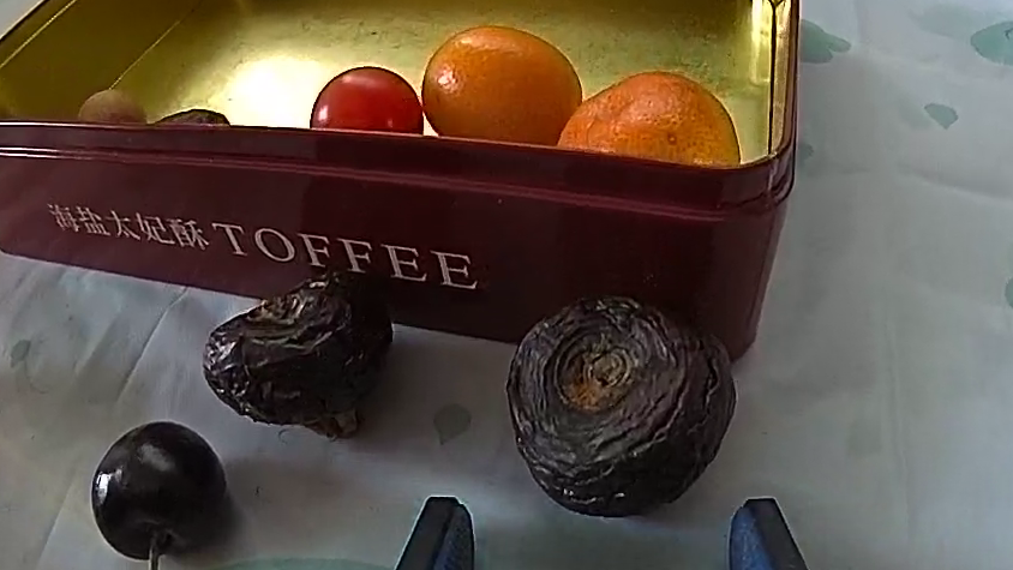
Can you confirm whether the wrinkled dark passion fruit near 619,396 is narrower than 1 in? -> no
Someone wants to drag the tomato near 360,99 to the wrinkled dark passion fruit near 619,396. Do they drag it right or left in the picture? -> right
To bring the wrinkled dark passion fruit near 619,396 over to the tomato near 360,99, does the robot need to move it down or up in the image? -> up
